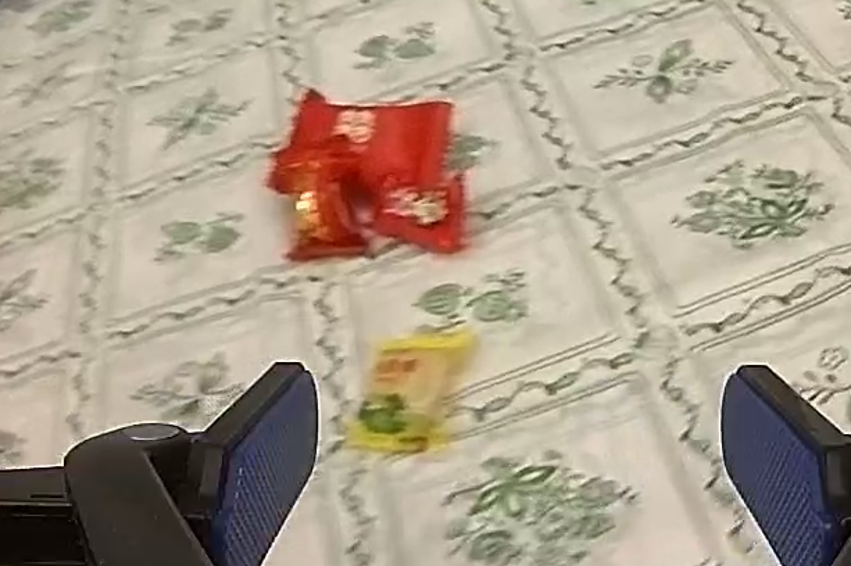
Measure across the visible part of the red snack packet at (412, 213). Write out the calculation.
Actual size ≈ 3.3 cm
Edges: (374, 213), (465, 213)
Apparent size = 465 - 374 = 91 px
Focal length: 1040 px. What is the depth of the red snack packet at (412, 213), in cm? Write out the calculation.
Distance from the camera = focal length × actual size / apparent size = 1040 × 3.3 / 91 = 37.7 cm
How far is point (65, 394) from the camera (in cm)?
35.1
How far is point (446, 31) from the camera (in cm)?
47.9
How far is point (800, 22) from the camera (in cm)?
42.1
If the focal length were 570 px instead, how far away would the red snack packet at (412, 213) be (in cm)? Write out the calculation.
Distance from the camera = focal length × actual size / apparent size = 570 × 3.3 / 91 = 20.7 cm
